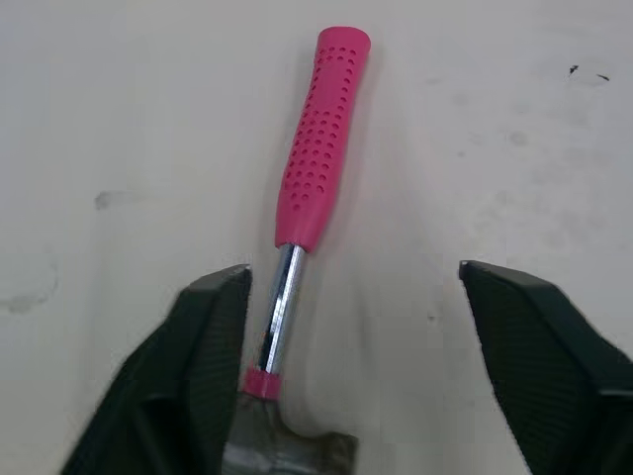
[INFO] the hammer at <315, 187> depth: 14cm
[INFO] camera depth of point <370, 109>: 16cm
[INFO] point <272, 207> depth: 15cm
